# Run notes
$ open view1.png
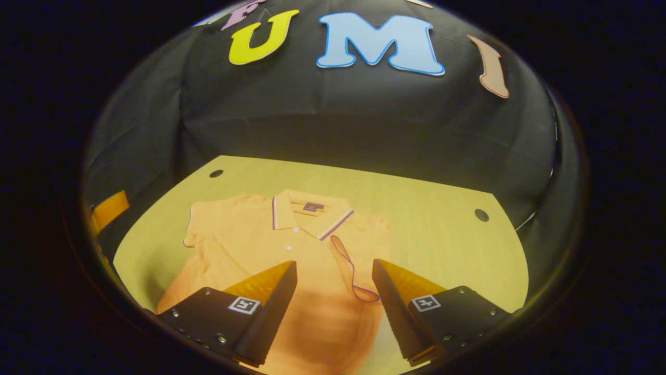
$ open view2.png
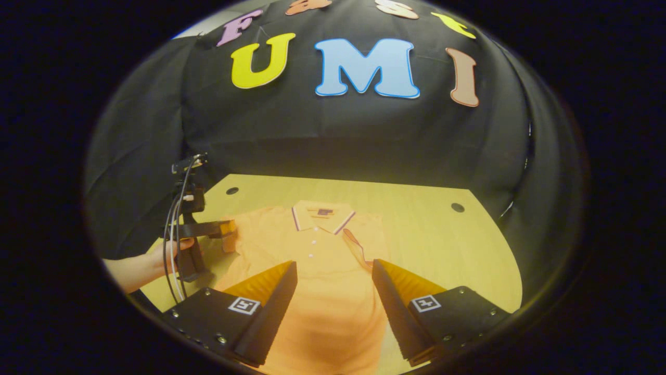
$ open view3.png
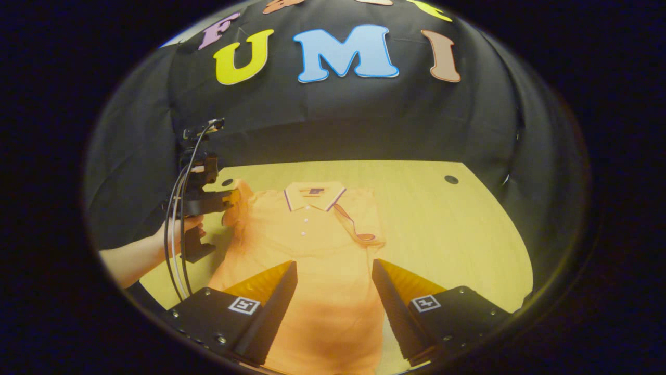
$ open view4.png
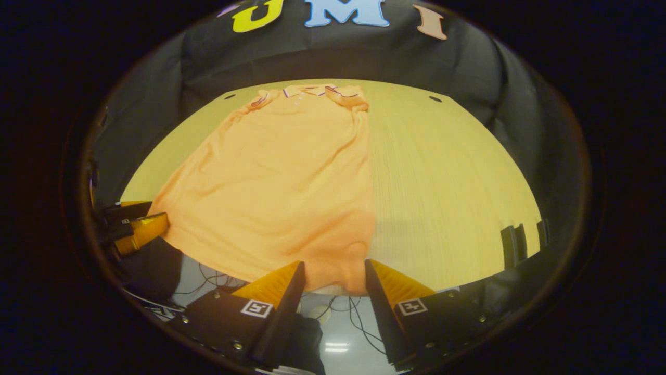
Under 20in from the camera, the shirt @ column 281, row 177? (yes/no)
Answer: Yes.
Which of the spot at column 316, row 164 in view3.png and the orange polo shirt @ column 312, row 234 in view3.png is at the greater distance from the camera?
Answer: The spot at column 316, row 164 in view3.png.
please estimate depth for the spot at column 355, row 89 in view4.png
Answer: About 15.8in.
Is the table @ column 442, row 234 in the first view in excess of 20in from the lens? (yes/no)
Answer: No.
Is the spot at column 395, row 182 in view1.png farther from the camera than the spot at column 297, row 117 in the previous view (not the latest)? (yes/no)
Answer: No.
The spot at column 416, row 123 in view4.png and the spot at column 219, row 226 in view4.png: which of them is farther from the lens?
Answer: The spot at column 416, row 123 in view4.png.
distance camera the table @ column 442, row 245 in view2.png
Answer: About 13.2in.
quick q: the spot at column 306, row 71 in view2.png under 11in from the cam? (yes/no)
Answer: No.
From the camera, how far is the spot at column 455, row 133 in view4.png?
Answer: About 11.7in.
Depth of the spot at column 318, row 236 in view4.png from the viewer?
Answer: About 6.4in.
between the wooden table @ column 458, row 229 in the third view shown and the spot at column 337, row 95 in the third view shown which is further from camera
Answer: The spot at column 337, row 95 in the third view shown.
